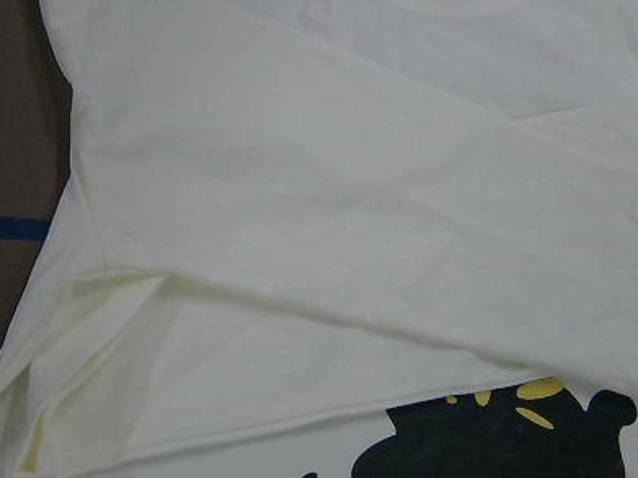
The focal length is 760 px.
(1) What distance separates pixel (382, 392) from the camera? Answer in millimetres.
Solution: That's 366 mm.
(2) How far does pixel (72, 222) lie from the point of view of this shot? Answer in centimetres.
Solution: Roughly 33.8 cm.
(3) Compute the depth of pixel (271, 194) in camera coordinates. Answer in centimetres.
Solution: Maybe 37.6 cm.
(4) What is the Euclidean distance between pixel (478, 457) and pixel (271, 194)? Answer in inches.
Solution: Best guess: 6.5 in.
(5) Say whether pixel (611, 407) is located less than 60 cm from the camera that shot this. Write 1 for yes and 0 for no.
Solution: 1
